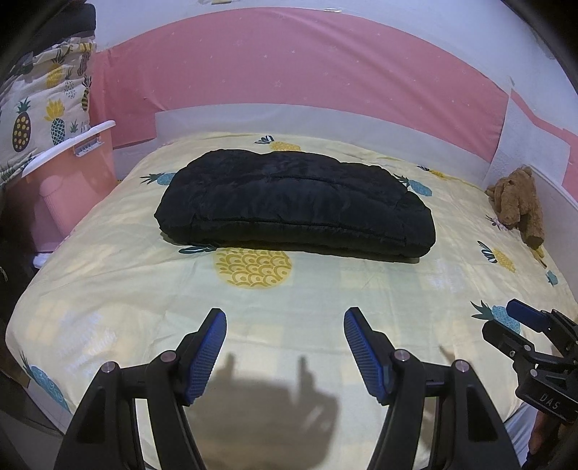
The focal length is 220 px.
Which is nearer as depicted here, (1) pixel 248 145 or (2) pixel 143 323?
(2) pixel 143 323

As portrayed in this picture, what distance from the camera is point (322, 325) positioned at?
0.26 meters

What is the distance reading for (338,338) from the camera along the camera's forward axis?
0.25m

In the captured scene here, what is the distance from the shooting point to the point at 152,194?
0.45 m

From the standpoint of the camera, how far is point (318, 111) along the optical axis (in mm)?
741

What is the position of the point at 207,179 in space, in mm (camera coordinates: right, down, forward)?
(-133, -125, 346)

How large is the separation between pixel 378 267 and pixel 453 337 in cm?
17.8

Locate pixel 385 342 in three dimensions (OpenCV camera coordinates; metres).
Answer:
(0.042, 0.038, 0.082)

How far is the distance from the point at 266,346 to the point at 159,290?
0.16 m

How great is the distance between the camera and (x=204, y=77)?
0.64 m

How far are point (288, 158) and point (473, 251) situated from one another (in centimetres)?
52.3

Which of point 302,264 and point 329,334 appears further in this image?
point 302,264

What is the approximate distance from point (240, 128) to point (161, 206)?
25.61 inches

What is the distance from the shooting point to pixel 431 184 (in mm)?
727

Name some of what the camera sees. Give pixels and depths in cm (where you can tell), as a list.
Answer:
- plush toy (517,203)
- bed (108,289): 23.8 cm

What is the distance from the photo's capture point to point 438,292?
320mm

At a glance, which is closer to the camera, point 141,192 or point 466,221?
point 141,192

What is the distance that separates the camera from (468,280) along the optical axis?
35.3cm
